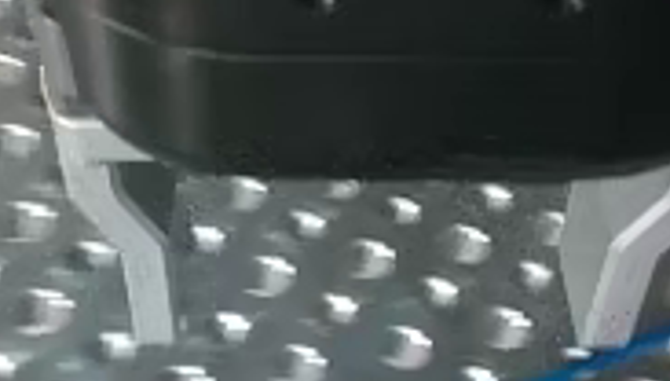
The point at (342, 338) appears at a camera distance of 19.4 cm.
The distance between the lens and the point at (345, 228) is 21.1 cm.
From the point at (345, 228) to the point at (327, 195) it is 0.9 cm.
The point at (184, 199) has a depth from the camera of 20.9 cm.
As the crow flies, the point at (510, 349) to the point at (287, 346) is 4.1 cm.
